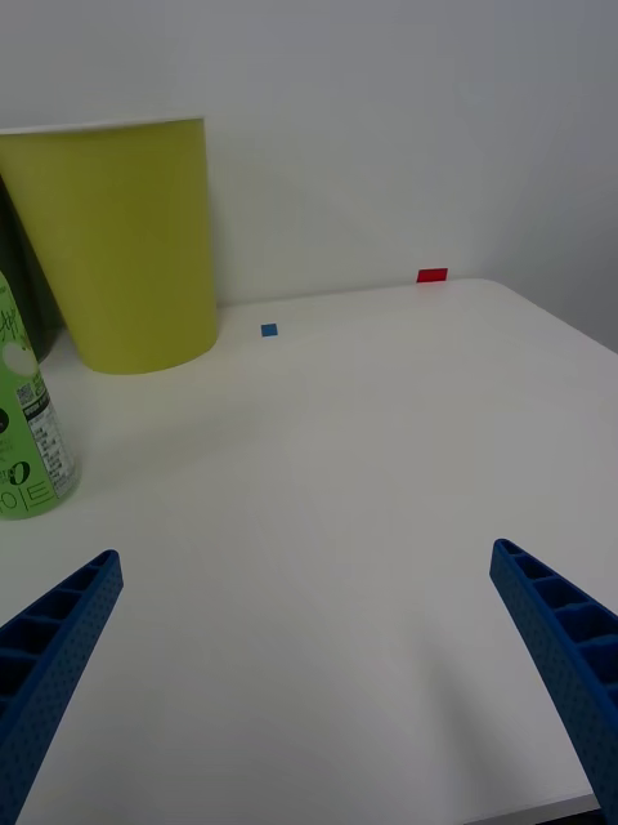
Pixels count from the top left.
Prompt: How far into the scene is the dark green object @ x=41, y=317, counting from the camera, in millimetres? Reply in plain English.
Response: It's roughly 593 millimeters from the lens.

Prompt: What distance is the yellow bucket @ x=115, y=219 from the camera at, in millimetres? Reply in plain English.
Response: Somewhere near 436 millimeters.

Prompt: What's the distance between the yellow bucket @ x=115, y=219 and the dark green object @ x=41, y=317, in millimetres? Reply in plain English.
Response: Roughly 221 millimeters in a straight line.

